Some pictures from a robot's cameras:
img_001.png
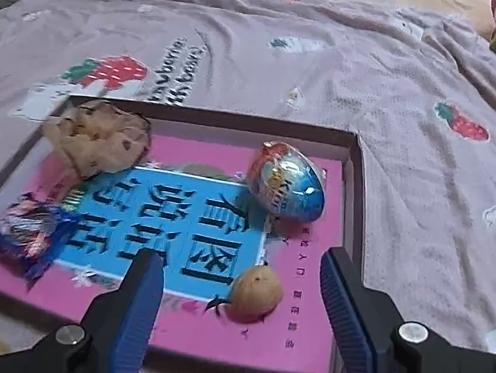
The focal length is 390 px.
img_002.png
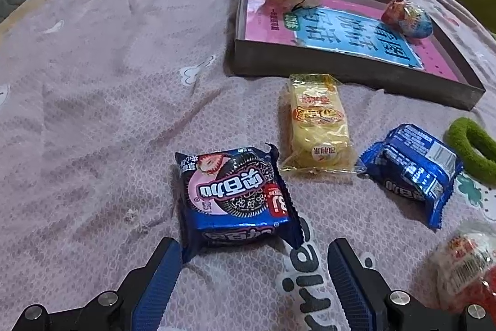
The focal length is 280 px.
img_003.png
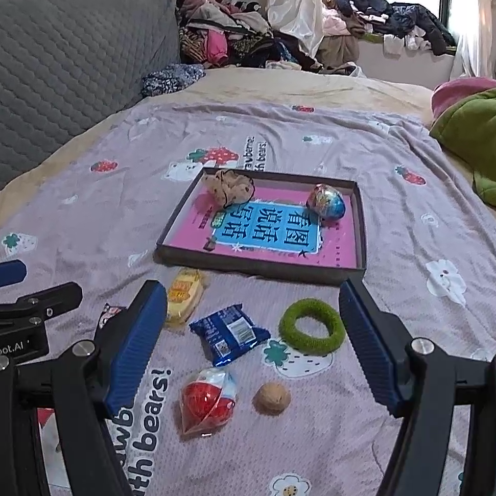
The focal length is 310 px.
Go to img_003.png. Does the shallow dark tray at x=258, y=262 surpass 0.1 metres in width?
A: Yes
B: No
A: Yes

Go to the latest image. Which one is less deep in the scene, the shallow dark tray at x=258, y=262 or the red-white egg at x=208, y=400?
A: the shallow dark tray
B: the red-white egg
B: the red-white egg

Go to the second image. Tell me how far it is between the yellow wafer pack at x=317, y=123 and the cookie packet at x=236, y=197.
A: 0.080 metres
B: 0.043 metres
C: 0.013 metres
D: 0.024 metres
A: 0.080 metres

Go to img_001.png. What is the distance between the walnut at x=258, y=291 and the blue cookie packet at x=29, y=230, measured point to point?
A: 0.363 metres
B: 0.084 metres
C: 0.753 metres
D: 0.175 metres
D: 0.175 metres

